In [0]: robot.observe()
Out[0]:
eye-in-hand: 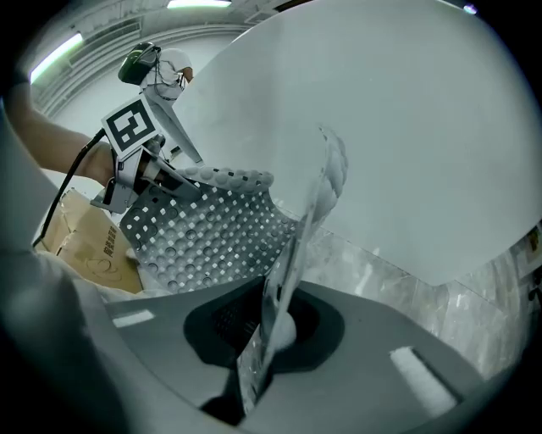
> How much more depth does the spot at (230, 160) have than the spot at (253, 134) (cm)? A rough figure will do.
Along the optical axis, the spot at (230, 160) is offset behind the spot at (253, 134) by 19 centimetres.
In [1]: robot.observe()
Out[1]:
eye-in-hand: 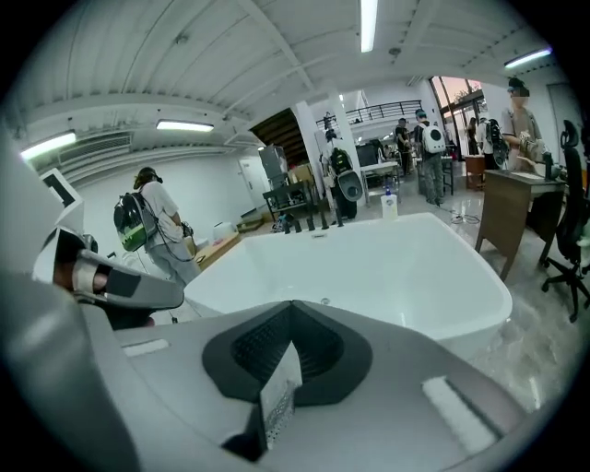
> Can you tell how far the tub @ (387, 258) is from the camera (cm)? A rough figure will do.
The distance from the camera to the tub @ (387, 258) is 73 centimetres.
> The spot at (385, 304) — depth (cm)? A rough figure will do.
As far as I can tell, the spot at (385, 304) is 71 centimetres from the camera.
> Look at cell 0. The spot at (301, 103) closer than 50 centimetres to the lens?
Yes
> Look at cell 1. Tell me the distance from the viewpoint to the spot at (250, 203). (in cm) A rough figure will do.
The distance from the camera to the spot at (250, 203) is 458 centimetres.
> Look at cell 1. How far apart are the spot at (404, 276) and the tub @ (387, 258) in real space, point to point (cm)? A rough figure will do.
A straight line from the spot at (404, 276) to the tub @ (387, 258) would be 16 centimetres long.
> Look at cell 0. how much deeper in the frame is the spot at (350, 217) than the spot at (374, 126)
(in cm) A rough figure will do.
The spot at (350, 217) is more remote from the camera than the spot at (374, 126) by 17 centimetres.
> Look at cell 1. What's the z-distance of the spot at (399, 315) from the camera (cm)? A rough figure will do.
Relative to the camera, the spot at (399, 315) sits at a depth of 61 centimetres.
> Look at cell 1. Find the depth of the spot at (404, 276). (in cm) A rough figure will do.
The spot at (404, 276) lies at roughly 69 centimetres from the camera.
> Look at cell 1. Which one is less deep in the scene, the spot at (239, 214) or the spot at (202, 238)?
Of the spot at (239, 214) and the spot at (202, 238), the camera is closer to the spot at (202, 238).
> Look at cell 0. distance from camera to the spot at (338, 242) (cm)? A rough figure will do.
The distance between the camera and the spot at (338, 242) comes out to 40 centimetres.
